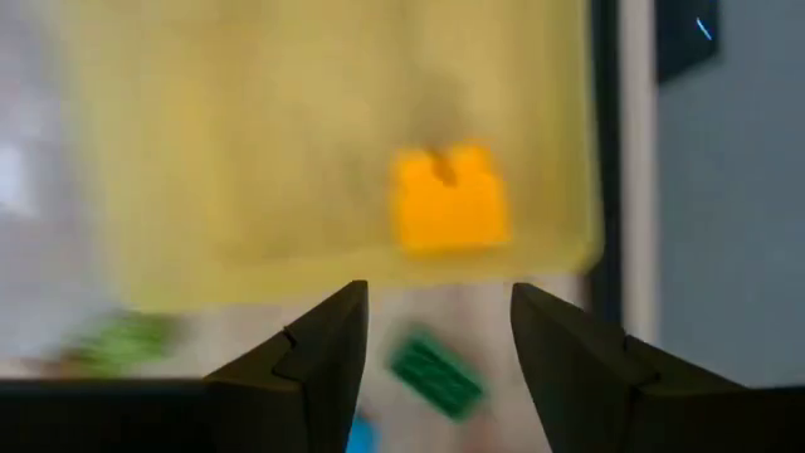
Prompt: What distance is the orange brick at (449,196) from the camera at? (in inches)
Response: 9.4 inches

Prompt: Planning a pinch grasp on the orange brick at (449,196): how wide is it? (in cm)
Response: 6.4 centimetres

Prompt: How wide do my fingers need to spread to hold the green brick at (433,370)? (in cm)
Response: 3.7 centimetres

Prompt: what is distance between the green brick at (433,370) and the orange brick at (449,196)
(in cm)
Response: 11.4 centimetres

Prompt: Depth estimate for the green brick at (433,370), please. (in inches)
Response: 10.4 inches

